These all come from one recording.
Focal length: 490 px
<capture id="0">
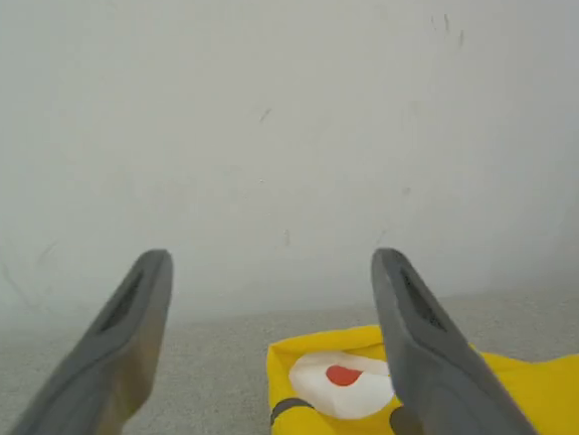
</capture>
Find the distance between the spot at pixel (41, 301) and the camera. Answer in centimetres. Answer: 49.0 cm
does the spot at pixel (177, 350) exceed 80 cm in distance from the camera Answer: no
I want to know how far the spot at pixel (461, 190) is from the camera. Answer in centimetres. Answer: 54.0 cm
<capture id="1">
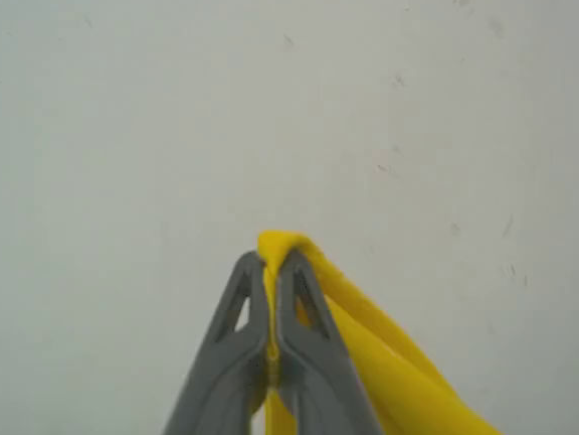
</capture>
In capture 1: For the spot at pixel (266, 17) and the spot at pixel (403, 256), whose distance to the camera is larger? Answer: the spot at pixel (403, 256)
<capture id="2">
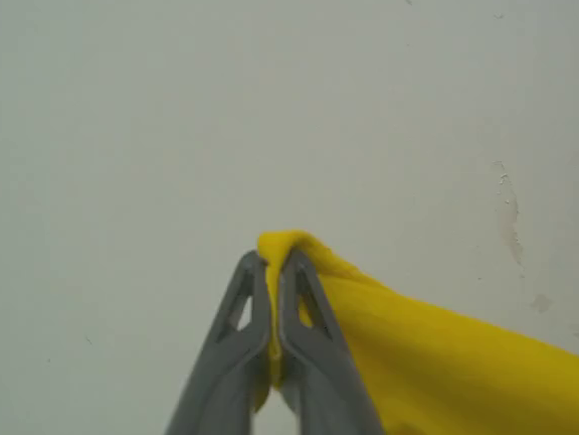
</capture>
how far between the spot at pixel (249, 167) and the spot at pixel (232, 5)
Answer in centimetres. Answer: 14.1 cm
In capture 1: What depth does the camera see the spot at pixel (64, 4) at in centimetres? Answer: 47.8 cm
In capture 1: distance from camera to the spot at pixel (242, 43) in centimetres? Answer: 50.3 cm
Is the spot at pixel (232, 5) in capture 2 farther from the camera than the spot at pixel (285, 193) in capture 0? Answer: no
